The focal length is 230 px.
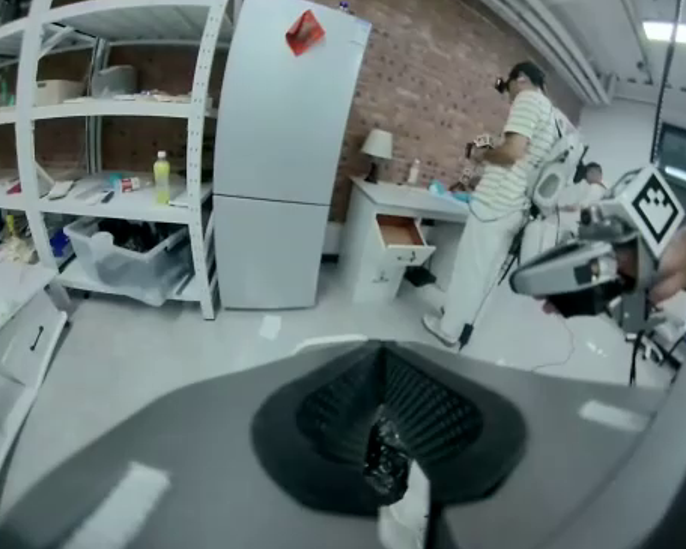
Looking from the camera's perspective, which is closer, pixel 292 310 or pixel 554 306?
pixel 554 306

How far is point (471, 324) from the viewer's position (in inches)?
45.54

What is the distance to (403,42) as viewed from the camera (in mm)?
1063

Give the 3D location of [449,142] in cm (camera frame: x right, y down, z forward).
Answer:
(91.3, -114.4, 161.6)

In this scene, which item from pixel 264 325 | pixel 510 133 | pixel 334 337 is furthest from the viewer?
pixel 264 325

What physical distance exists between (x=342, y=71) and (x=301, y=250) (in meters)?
0.85

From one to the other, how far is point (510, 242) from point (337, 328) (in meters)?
1.05

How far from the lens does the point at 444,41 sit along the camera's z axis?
3.517ft

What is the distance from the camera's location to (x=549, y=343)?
1.38m

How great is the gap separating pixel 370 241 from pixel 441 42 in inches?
66.36

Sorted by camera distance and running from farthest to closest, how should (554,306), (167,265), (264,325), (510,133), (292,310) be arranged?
(292,310), (264,325), (167,265), (510,133), (554,306)

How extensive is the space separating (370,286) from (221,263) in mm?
904

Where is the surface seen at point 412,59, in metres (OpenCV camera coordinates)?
(0.468, -1.560, 1.147)

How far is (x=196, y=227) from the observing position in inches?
35.63

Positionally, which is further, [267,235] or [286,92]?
[267,235]

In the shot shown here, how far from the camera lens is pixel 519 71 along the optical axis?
627 mm

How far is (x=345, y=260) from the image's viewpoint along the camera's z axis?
67.36 inches

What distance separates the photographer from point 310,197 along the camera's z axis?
100.5 centimetres

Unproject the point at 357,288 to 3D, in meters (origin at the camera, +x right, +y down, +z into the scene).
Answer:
(0.092, 0.090, 1.499)

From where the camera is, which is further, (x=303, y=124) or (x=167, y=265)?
(x=167, y=265)

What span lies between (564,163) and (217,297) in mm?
1936

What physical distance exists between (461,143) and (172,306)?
250.8 centimetres

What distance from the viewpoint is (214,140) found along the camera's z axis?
45.90 inches
